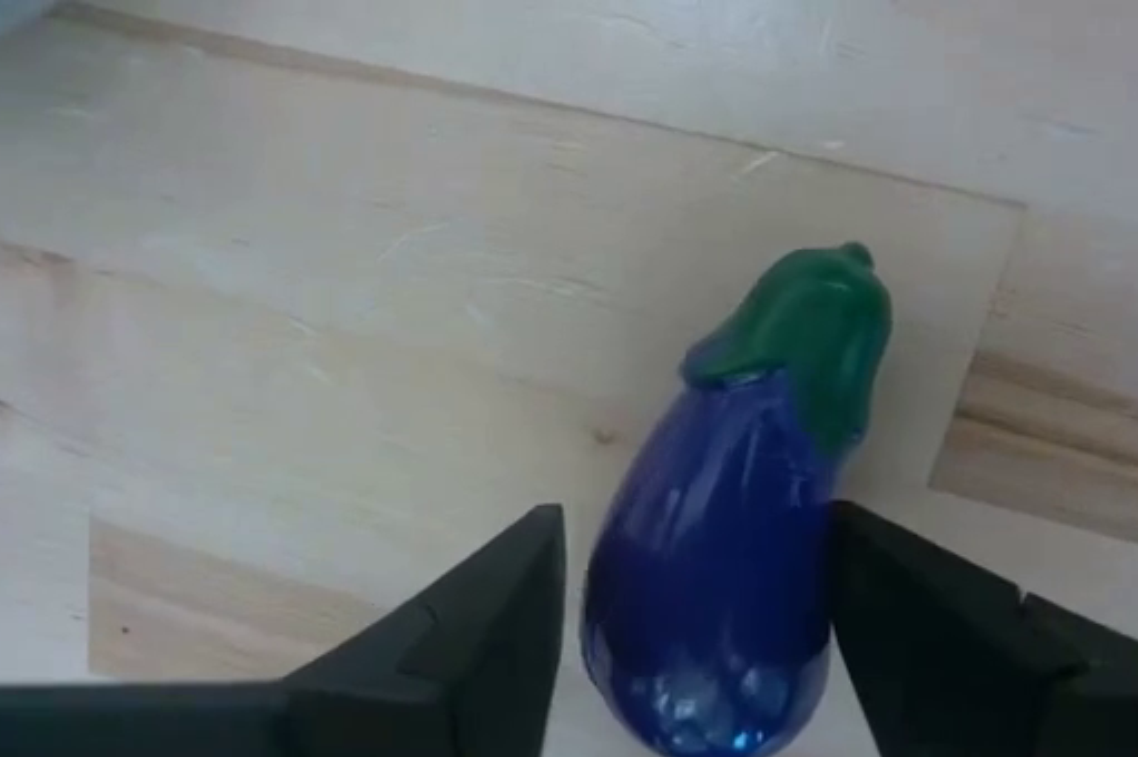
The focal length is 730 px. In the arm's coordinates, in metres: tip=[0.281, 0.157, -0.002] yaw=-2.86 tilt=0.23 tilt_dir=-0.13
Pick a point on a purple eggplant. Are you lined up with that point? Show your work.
Purple eggplant: at (740, 564)
Spot straight below the gripper: (695, 529)
Offset right in the image: about 0.007 m
Offset up in the image: about 0.003 m
Image right, in the arm's axes = (cos(yaw), sin(yaw)) = (cos(-2.86), sin(-2.86)) = (-0.961, -0.278)
Image up, in the arm's axes = (-sin(yaw), cos(yaw)) = (0.278, -0.961)
Move = offset right * image right + offset up * image up = 0.007 * (-0.961, -0.278) + 0.003 * (0.278, -0.961) = (-0.006, -0.005) m
New position = tip + move = (0.281, 0.157) + (-0.006, -0.005) = (0.275, 0.152) m
Distance to move = sqrt((-0.006)^2 + (-0.005)^2) = 0.008 m
Lined up (within 0.02 m)? 0.008 < 0.02, so yes
